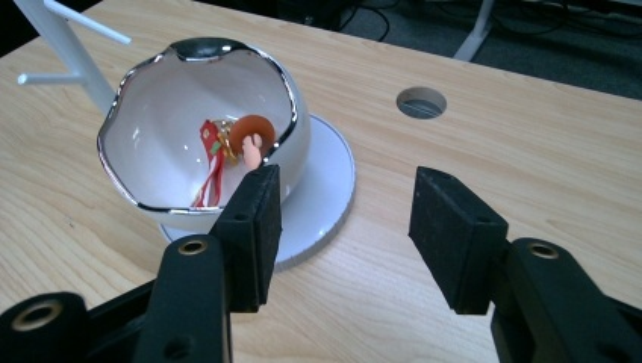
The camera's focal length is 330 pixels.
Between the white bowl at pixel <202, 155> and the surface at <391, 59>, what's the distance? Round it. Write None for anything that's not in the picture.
The surface at <391, 59> lies at a distance from the white bowl at pixel <202, 155> of about 9 inches.
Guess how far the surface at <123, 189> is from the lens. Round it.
Relative to the camera, the surface at <123, 189> sits at a depth of 8 inches.
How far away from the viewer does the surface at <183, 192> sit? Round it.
In this image, the depth of the surface at <183, 192> is roughly 10 inches.
